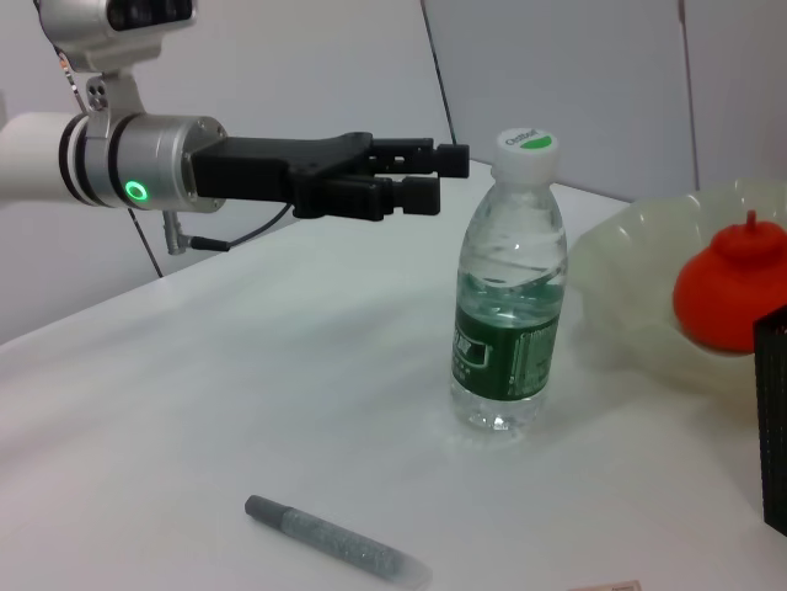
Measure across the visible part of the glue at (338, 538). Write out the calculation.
Actual span ≈ 1.6 cm
Endpoints: (331, 557), (343, 529)
Span in the image = √((343 − 331)² + (557 − 529)²) = 30 px
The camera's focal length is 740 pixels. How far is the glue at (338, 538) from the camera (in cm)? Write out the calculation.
Depth = focal length × actual span / span in the image = 740 × 1.6 / 30 = 39.5 cm
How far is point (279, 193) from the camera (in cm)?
39.5
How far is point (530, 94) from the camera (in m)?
0.780
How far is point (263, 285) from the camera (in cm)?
76.0
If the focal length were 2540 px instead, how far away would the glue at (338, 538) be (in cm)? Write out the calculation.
Depth = focal length × actual span / span in the image = 2540 × 1.6 / 30 = 135.5 cm
